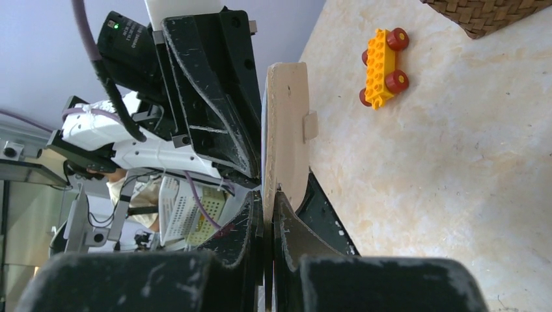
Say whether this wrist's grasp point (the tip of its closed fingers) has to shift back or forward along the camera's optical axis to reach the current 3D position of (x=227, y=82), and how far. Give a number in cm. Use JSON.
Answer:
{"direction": "forward", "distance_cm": 4.8}

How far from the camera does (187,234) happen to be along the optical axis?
95.4 centimetres

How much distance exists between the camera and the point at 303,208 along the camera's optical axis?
49.3cm

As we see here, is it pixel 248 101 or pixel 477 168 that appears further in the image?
pixel 477 168

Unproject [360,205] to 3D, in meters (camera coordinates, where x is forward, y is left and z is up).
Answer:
(0.369, -0.111, -0.063)

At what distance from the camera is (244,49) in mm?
201

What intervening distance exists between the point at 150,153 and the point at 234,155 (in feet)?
1.164

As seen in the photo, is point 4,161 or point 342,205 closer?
point 342,205

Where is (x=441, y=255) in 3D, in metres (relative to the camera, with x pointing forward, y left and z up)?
(0.256, -0.152, -0.090)

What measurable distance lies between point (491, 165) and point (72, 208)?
73.9 cm

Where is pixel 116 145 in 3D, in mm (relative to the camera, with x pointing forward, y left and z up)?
(485, 276, 21)

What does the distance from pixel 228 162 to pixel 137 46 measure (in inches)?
5.84

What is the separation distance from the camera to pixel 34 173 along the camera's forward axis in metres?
0.701

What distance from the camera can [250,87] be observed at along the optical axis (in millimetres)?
194

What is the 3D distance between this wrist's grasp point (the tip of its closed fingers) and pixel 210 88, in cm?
8.5

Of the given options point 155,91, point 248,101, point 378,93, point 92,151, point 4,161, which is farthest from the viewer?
point 4,161

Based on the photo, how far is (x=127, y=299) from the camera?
0.030 metres

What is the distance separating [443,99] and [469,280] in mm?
317

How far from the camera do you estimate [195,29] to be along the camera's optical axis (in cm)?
19.1

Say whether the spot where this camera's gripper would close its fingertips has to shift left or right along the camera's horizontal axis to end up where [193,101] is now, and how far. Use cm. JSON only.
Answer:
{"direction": "left", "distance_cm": 5.7}

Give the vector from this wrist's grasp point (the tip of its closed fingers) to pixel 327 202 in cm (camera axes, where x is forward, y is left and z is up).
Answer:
(29.3, -8.5, -4.9)

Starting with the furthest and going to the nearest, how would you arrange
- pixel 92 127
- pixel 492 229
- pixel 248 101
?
pixel 92 127 → pixel 492 229 → pixel 248 101

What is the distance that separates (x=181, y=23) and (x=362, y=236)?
30.4cm

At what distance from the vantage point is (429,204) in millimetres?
281

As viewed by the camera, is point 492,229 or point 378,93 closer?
point 492,229

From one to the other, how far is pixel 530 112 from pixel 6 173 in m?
0.979

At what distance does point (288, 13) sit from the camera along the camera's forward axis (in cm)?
69.0
